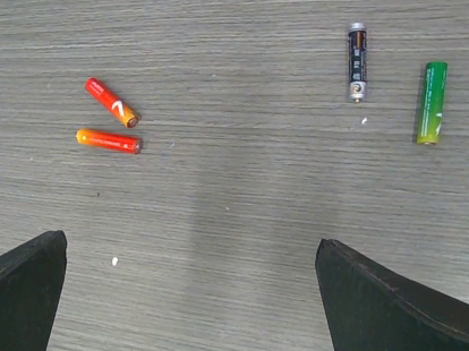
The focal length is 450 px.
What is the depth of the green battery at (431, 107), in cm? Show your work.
Physical size ≈ 4.2 cm
Endpoints: (427, 144), (437, 63)
Apparent size = √((437 - 427)² + (144 - 63)²) = 82 px
Distance = focal length · physical size / apparent size = 450 · 4.2 / 82 = 23.0 cm
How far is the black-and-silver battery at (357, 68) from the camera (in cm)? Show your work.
Physical size ≈ 4.3 cm
Endpoints: (357, 23), (357, 101)
Apparent size = 101 - 23 = 78 px
Distance = focal length · physical size / apparent size = 450 · 4.3 / 78 = 24.8 cm
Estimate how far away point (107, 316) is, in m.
0.284
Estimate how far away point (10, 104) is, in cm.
31.7
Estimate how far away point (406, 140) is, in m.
0.236
